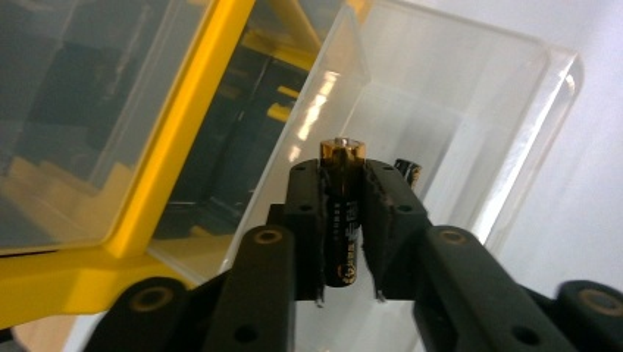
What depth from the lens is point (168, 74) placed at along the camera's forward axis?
0.103 m

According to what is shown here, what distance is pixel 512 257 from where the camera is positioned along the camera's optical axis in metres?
0.174

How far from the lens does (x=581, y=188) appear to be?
0.554ft

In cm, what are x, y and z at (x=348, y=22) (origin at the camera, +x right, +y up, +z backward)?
(1.4, 5.6, -11.5)

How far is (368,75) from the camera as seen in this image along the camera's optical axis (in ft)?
0.687

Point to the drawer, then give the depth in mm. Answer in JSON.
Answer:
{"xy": [470, 132], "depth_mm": 188}

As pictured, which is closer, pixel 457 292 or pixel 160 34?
pixel 457 292

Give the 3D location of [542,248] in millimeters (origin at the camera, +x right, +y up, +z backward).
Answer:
(125, -39, -171)

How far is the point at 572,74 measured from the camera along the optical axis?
17.6 cm

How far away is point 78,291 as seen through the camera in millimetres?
95

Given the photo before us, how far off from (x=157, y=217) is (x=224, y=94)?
11.5 centimetres

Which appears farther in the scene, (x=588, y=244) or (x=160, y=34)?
(x=588, y=244)

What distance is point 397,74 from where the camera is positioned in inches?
8.04

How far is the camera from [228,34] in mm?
110

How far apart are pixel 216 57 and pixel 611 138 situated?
7.92 inches

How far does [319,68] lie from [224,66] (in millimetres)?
34

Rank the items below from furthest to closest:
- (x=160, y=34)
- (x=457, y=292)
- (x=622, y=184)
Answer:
(x=622, y=184) > (x=160, y=34) > (x=457, y=292)

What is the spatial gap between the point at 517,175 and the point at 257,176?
0.154m
